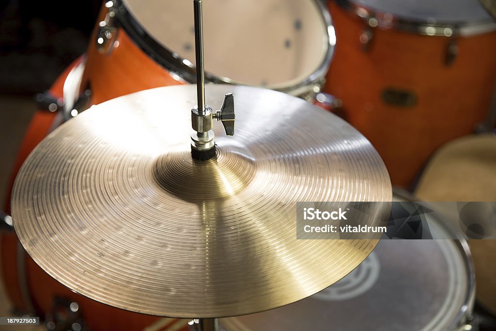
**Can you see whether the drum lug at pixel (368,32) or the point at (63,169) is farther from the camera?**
The drum lug at pixel (368,32) is the farther one.

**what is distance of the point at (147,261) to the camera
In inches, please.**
It's roughly 28.3 inches from the lens.

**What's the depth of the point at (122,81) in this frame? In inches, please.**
I'd say 38.5 inches.

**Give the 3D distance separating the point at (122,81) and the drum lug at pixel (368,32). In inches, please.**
Just about 19.2 inches.

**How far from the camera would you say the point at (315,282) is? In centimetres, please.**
The depth is 71.8 centimetres.

